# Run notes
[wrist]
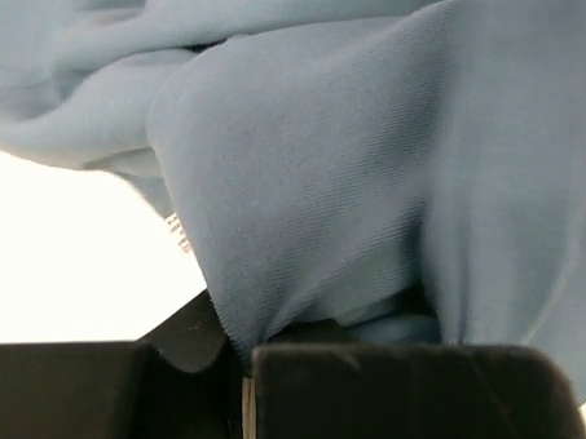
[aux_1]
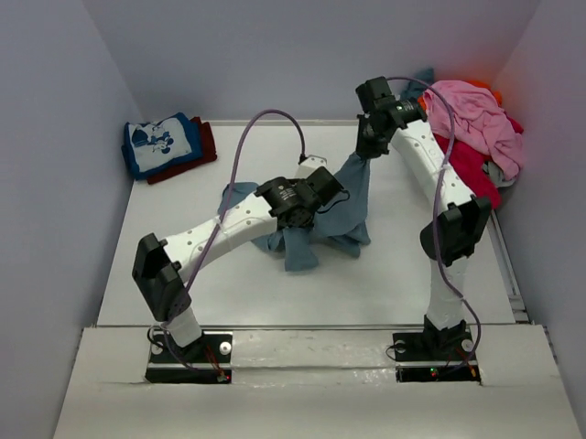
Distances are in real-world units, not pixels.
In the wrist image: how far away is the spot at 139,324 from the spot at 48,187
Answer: 11.5 centimetres.
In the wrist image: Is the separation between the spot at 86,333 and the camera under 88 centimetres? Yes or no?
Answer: Yes.
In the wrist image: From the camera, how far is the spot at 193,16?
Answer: 21.4 centimetres.
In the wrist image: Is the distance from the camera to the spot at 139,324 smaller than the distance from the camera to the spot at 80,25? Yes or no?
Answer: No.
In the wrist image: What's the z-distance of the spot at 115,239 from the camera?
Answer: 34.9 centimetres.
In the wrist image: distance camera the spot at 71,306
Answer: 36.5 centimetres.
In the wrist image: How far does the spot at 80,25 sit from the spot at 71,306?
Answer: 19.8 centimetres.
